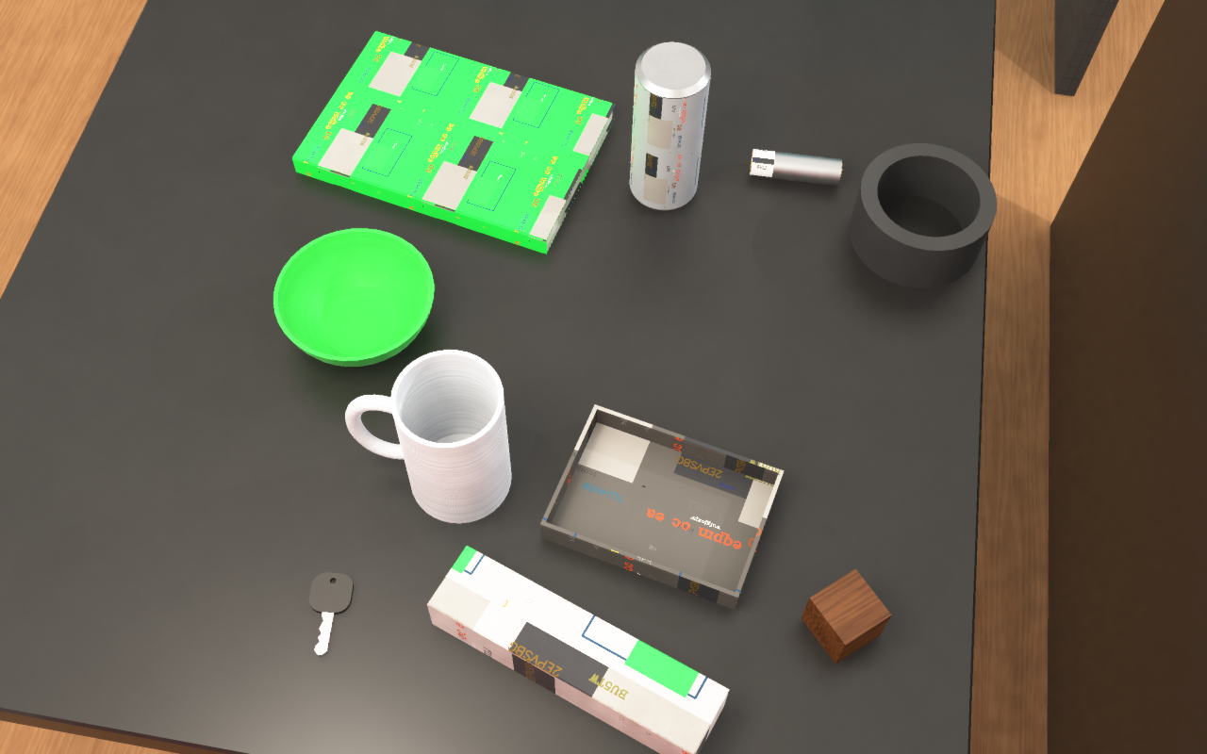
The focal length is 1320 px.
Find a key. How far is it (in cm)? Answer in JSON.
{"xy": [329, 603], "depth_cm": 85.6}
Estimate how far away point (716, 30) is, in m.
1.125
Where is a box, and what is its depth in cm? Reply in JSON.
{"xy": [577, 655], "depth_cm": 80.7}
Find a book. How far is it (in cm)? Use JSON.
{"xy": [457, 140], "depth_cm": 103.7}
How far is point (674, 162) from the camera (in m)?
0.973
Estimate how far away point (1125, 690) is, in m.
1.322
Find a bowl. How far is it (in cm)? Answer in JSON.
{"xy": [354, 297], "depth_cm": 97.6}
